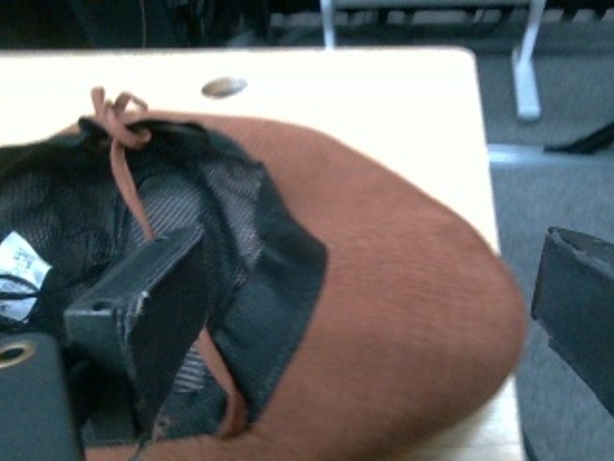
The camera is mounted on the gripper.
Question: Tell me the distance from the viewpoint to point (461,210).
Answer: Along the camera's viewing axis, point (461,210) is 10.7 in out.

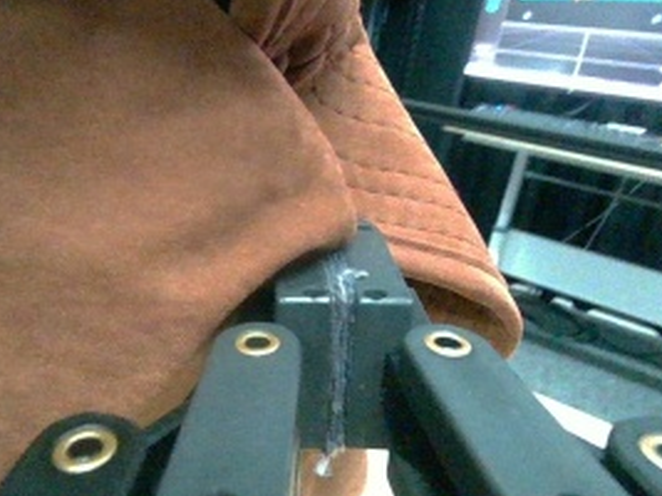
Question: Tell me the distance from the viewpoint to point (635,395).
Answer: Along the camera's viewing axis, point (635,395) is 68.3 in out.

